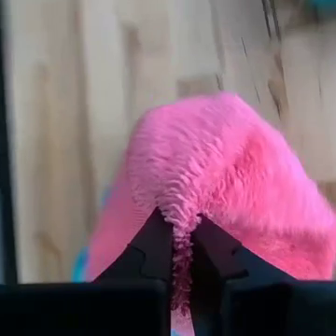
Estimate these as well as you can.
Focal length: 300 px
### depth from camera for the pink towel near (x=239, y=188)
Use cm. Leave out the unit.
11

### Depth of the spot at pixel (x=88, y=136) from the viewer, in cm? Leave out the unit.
29

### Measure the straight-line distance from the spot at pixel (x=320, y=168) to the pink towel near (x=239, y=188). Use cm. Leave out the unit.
15

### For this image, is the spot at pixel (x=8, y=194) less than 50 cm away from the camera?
Yep

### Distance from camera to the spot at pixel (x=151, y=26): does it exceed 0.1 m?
Yep

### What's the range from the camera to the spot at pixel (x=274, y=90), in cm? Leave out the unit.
25

